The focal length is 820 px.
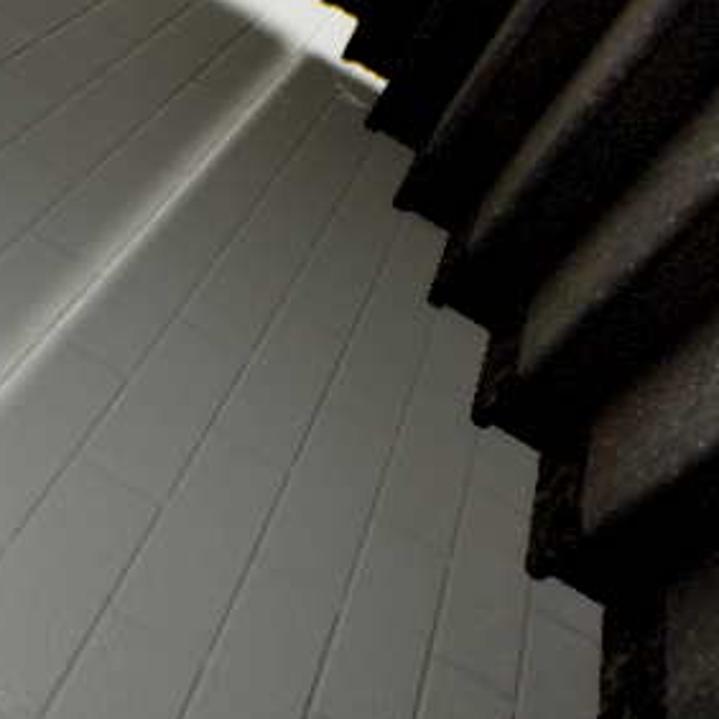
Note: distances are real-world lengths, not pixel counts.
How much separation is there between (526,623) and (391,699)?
0.34 metres

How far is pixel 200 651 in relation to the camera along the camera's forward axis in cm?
116

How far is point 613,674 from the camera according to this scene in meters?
1.48

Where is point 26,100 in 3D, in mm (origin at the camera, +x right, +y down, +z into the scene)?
(-754, -583, 1770)

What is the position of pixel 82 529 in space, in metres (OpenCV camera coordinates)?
(-0.42, 0.26, 1.19)

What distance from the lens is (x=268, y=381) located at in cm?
158

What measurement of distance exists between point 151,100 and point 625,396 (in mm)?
1296

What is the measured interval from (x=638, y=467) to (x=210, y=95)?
1414 millimetres

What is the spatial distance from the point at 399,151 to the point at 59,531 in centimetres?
160

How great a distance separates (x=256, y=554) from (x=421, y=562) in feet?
1.06

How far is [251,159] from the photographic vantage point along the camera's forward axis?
203 cm

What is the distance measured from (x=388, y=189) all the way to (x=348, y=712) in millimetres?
1428

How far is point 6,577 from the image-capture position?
42.8 inches

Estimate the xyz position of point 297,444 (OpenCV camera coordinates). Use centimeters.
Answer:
(-12, 16, 151)

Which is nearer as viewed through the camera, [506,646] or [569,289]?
[506,646]

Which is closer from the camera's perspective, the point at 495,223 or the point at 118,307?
the point at 118,307

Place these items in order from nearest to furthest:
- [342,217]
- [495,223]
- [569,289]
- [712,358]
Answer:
1. [712,358]
2. [569,289]
3. [495,223]
4. [342,217]

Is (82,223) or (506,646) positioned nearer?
(506,646)

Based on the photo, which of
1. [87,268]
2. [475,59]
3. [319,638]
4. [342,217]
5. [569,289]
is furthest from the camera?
[475,59]

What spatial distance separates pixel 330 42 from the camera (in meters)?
2.67

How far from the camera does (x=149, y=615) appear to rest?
1.16 metres

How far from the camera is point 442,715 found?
1.30m

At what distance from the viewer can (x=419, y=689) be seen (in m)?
1.31
